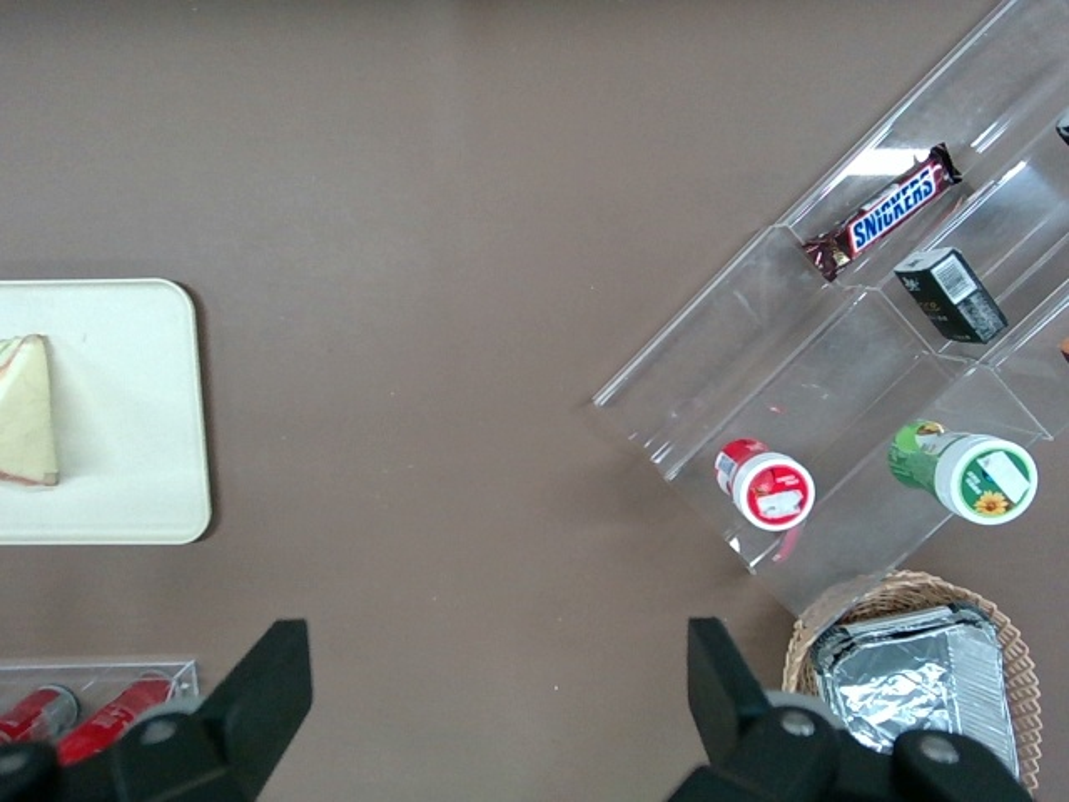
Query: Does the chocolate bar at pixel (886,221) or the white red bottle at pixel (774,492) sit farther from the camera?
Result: The chocolate bar.
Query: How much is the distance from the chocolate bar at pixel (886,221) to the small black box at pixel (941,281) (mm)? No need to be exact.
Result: Approx. 84 millimetres.
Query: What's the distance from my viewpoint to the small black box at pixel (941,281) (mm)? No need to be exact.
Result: Approx. 460 millimetres.
